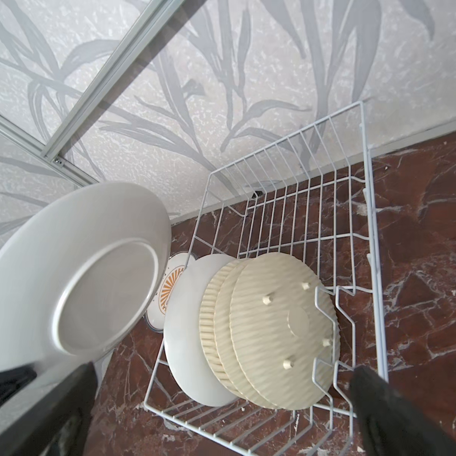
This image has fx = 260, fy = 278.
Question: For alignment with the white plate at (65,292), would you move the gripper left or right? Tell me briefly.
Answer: Should be left.

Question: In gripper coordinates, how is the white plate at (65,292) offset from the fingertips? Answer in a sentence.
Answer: Go 11.9 cm to the left, 3.9 cm down and 9.1 cm forward.

